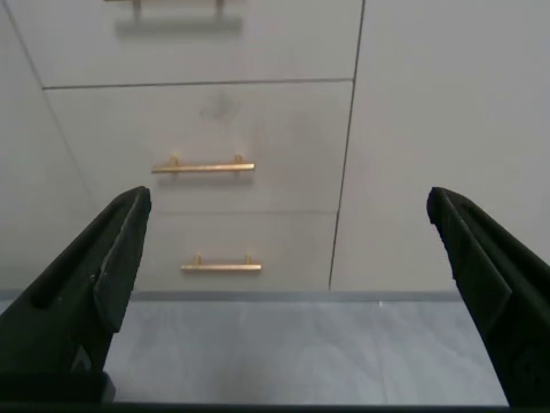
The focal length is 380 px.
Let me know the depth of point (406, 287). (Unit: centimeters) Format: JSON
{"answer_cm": 85.9}
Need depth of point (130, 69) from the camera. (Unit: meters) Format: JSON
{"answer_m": 0.482}
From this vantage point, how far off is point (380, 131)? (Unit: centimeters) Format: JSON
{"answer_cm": 56.4}
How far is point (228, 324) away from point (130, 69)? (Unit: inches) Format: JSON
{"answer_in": 22.8}
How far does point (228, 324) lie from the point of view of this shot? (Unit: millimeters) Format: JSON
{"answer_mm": 842}
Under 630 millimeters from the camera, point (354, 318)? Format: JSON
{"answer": false}
